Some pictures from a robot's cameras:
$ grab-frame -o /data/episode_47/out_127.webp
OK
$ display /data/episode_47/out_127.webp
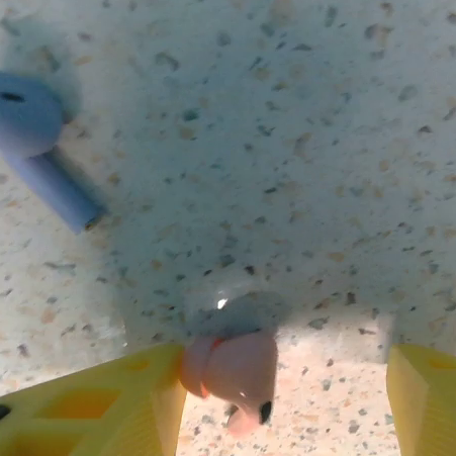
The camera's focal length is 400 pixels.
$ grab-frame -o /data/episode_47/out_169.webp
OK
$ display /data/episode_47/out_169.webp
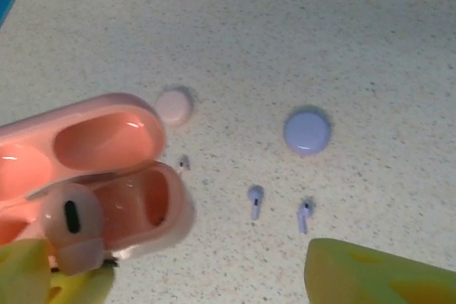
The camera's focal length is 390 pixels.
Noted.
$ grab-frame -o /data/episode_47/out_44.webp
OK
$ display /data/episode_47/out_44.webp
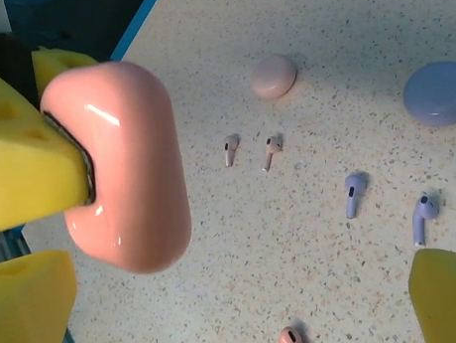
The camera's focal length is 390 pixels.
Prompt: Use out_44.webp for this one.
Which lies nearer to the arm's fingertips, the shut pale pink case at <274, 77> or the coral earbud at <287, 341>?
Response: coral earbud

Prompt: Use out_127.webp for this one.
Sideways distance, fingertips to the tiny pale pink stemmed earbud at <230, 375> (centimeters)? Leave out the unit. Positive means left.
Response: +1.2

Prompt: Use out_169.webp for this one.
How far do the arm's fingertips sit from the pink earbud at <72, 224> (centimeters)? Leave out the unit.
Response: 3.0

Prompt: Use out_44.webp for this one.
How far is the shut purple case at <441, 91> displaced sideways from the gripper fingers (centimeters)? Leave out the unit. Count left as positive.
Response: -14.2

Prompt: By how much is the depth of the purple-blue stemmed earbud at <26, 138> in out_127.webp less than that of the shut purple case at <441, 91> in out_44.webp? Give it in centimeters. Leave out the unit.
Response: 20.1

